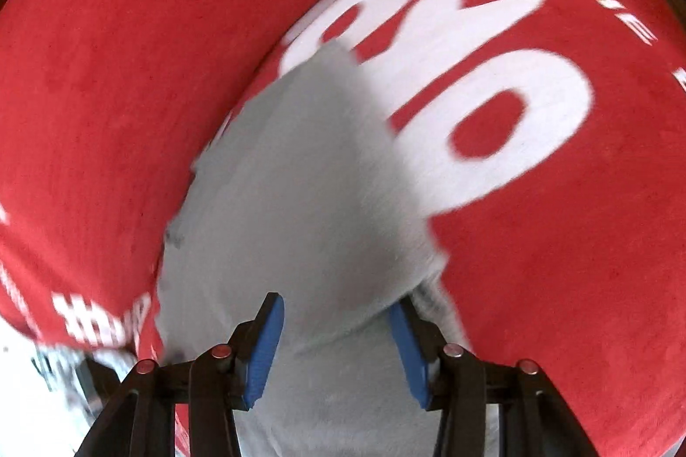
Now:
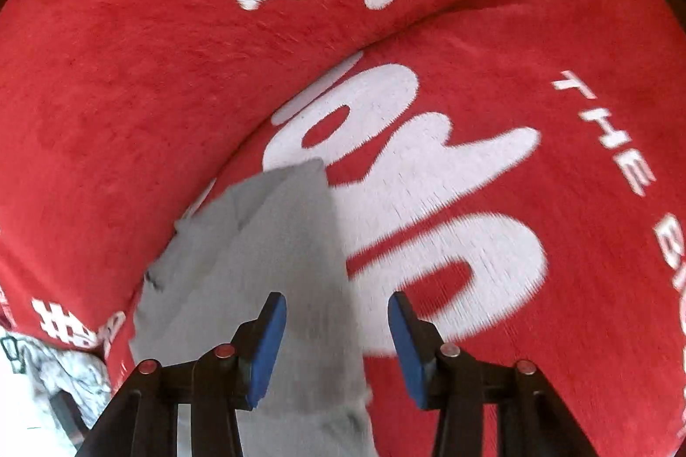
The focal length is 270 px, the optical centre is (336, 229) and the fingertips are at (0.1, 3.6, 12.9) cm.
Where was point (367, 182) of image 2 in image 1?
[394, 48]
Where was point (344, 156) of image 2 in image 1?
[367, 36]
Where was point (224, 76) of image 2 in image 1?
out of view
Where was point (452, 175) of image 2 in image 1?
[476, 26]
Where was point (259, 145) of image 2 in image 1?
[277, 60]
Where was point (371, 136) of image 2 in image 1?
[390, 16]
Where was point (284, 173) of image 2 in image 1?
[306, 66]
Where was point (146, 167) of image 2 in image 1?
[159, 90]
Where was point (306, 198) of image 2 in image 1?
[335, 79]
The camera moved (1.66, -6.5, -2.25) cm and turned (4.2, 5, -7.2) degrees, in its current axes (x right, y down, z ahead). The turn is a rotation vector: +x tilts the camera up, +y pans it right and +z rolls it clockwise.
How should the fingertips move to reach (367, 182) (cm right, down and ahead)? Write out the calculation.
Match in image 1: (394, 48)
Lens distortion: too large to triangulate
Depth ~ 16.8 cm
Right of the camera = (x - centre x) * depth / focal length = (367 - 336) * 16.8 / 270 = 1.9 cm
Down from the camera = (y - centre y) * depth / focal length = (182 - 229) * 16.8 / 270 = -2.9 cm
From the fingertips = (right, down, depth) - fingertips = (1.9, -2.9, 16.8) - (0.1, 3.6, 12.9) = (1.8, -6.5, 3.9) cm
Between the fingers? no
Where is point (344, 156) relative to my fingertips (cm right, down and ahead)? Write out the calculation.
Match in image 1: (367, 36)
Lens distortion: too large to triangulate
Depth ~ 18.0 cm
Right of the camera = (x - centre x) * depth / focal length = (344 - 336) * 18.0 / 270 = 0.5 cm
Down from the camera = (y - centre y) * depth / focal length = (156 - 229) * 18.0 / 270 = -4.9 cm
From the fingertips = (right, down, depth) - fingertips = (0.5, -4.9, 18.0) - (0.1, 3.6, 12.9) = (0.4, -8.5, 5.1) cm
Between the fingers? no
